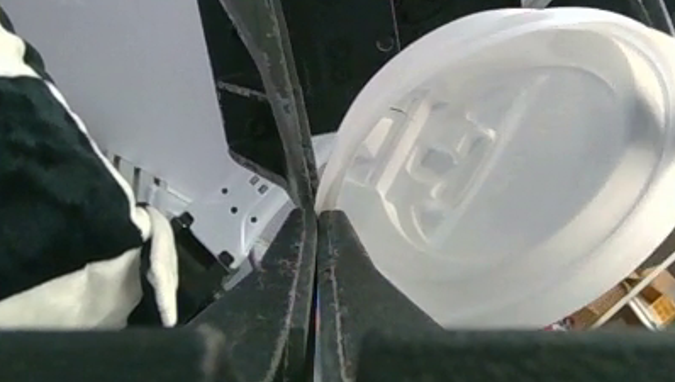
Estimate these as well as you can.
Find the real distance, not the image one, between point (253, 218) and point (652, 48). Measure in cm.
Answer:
87.7 cm.
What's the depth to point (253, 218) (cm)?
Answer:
100.6 cm.
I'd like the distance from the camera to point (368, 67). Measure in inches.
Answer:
9.3 in.
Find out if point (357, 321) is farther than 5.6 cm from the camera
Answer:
Yes.
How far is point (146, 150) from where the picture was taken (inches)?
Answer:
37.3 in.
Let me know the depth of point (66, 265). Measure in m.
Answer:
0.492 m.
